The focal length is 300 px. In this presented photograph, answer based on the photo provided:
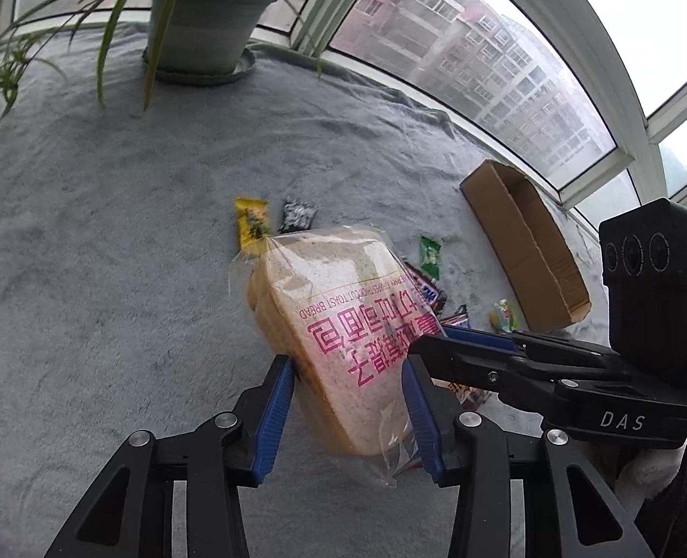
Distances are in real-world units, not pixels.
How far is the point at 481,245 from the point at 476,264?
42 mm

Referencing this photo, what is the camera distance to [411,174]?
0.359 m

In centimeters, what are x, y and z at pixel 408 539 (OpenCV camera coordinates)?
(4.6, 18.8, 15.5)

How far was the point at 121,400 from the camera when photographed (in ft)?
0.406

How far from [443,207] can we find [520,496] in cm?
35.4

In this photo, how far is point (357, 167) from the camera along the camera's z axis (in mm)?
311

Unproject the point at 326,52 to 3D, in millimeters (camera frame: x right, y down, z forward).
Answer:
(-30, -385, 408)

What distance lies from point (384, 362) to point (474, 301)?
0.739ft

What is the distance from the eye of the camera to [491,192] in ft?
1.190

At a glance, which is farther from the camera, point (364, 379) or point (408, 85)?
point (408, 85)

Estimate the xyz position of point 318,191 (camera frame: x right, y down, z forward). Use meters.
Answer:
(-0.022, -0.080, 0.266)

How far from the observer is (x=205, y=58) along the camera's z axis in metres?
0.234

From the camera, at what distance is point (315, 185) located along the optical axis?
0.267 meters

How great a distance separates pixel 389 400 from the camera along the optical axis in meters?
0.114

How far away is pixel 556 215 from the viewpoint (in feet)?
2.303

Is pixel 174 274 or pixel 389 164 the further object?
pixel 389 164

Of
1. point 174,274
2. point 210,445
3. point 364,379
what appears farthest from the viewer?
point 174,274

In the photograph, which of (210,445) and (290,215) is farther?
(290,215)

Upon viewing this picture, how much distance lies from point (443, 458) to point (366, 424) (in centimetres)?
4.7

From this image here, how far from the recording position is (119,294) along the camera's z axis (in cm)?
14.8

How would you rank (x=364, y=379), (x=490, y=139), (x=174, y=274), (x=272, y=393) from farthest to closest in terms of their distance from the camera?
(x=490, y=139) > (x=174, y=274) > (x=364, y=379) > (x=272, y=393)

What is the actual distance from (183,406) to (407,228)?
0.256 m

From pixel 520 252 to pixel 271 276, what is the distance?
34.3 cm
